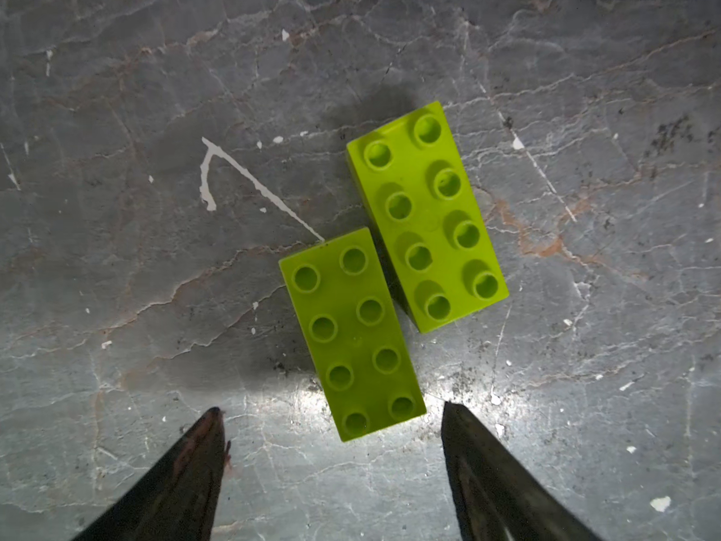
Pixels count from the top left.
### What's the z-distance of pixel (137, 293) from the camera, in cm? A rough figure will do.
11 cm.

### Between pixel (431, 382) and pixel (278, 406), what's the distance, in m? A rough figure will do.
0.06 m.

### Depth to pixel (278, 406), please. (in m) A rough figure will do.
0.12 m.

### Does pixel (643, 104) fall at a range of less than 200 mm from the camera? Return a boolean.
True

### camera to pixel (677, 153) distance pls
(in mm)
122 mm.

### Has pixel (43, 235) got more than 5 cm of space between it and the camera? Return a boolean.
True

